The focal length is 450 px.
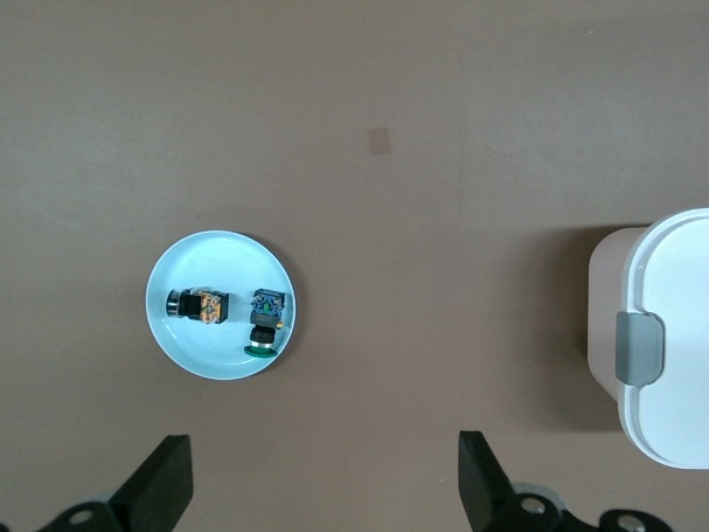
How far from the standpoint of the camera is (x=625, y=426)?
0.41 meters

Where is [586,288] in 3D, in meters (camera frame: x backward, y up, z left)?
(-0.538, -0.027, -0.278)

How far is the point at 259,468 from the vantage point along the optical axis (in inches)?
23.08

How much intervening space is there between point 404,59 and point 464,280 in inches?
10.51

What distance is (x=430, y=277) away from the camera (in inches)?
21.55

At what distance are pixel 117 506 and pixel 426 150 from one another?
1.589ft

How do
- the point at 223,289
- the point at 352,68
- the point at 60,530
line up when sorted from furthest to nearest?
the point at 223,289
the point at 352,68
the point at 60,530

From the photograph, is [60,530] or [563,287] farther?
[563,287]

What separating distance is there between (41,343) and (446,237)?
536 millimetres

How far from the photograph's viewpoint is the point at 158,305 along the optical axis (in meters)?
0.56

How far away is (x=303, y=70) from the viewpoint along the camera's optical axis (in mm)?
529

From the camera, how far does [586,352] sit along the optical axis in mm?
546

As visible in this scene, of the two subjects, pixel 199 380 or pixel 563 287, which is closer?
pixel 563 287

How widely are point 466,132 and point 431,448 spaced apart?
390 millimetres

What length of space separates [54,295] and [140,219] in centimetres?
15.4

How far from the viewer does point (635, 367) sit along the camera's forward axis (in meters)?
0.39

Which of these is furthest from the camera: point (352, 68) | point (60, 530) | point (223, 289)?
point (223, 289)

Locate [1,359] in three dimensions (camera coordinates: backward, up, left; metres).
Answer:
(-0.589, -0.123, 0.463)

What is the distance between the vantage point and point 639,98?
1.679 feet

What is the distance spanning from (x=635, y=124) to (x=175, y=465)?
57.9 centimetres

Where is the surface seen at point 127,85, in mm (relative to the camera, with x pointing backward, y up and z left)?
(-542, 216, 272)

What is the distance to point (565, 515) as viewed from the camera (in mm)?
103
